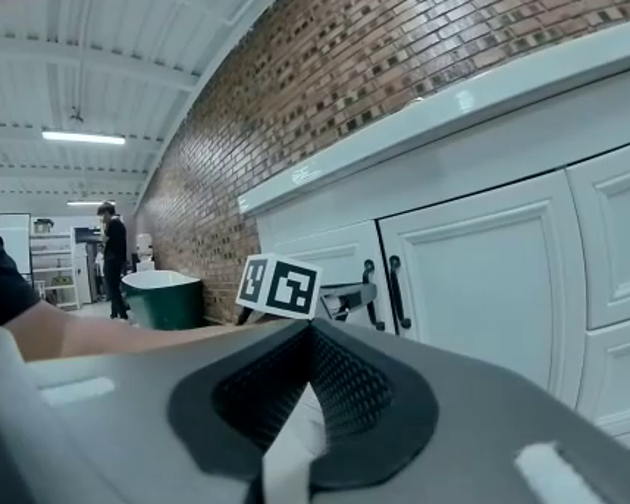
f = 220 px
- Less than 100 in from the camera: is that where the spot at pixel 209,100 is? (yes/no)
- Yes
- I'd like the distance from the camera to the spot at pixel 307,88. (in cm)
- 95 cm
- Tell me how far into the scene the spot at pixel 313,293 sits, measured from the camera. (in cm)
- 26 cm
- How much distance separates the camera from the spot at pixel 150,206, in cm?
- 378 cm
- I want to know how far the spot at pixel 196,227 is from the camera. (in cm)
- 207 cm
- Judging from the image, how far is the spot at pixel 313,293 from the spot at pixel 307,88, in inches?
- 44 in
